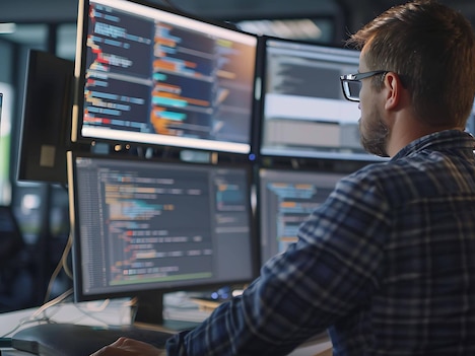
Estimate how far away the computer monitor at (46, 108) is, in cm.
157.6
